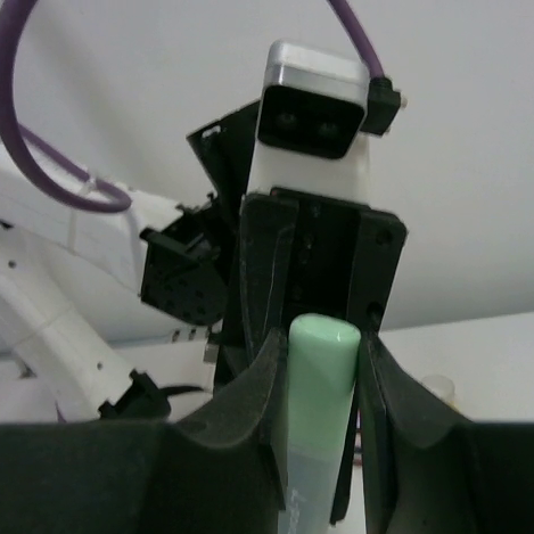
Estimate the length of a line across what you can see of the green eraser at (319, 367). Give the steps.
Physical size ≈ 4.3 cm
Endpoints: (308, 452), (327, 316)
Size in the image = √((327 − 308)² + (452 − 316)²) = 137 px
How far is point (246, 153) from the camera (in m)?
0.249
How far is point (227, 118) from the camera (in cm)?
24.0
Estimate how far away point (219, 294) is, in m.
0.292
